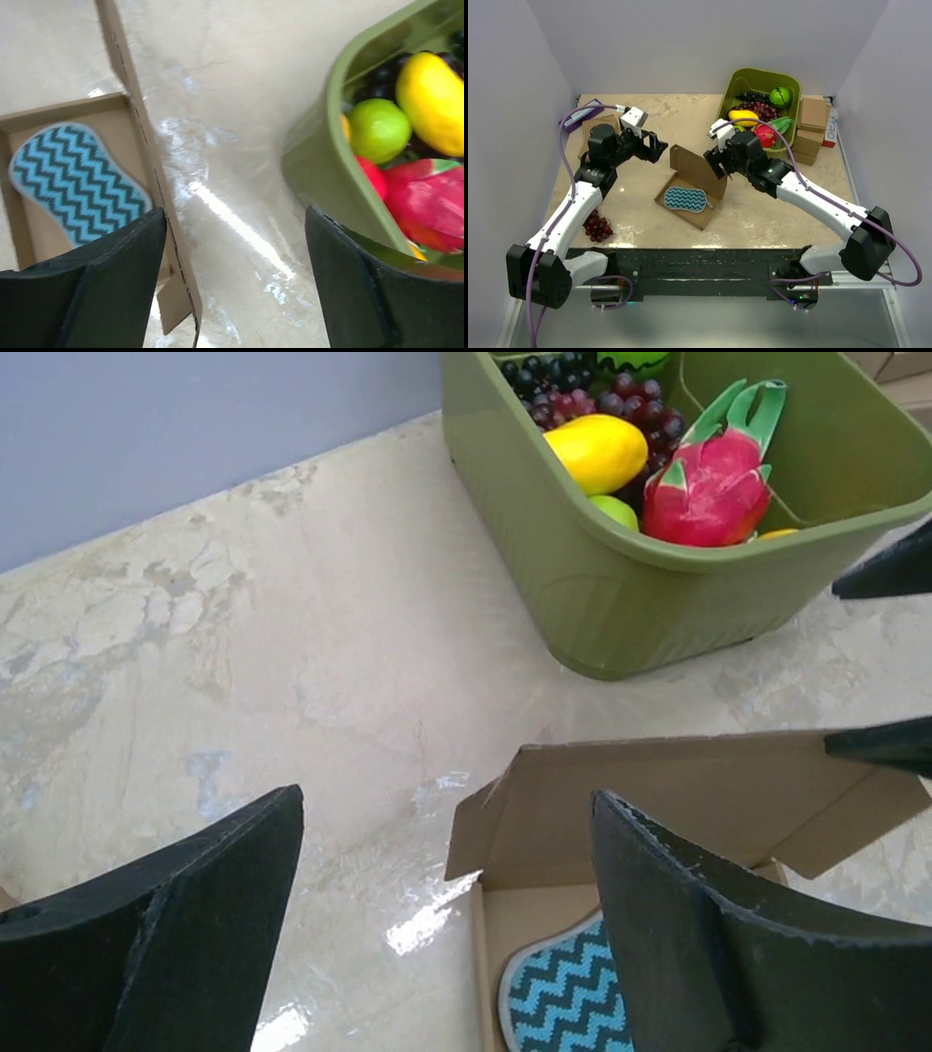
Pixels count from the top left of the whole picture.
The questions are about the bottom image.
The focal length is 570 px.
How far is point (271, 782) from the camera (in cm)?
39.6
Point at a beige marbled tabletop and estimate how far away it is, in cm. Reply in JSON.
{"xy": [220, 644], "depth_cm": 44.5}
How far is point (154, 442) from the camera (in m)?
0.459
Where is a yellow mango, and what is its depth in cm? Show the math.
Position in the image: (598, 451)
Edge pixels: (580, 417), (626, 483)
Apparent size = √((626 - 580)² + (483 - 417)²) = 80 px
Real size ≈ 6.3 cm
Distance from the camera = focal length × real size / apparent size = 570 × 6.3 / 80 = 44.9 cm
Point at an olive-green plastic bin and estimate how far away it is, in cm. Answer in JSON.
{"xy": [641, 616], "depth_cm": 36.6}
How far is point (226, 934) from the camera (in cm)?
10.1
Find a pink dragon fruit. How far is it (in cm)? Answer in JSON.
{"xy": [714, 483], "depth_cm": 42.5}
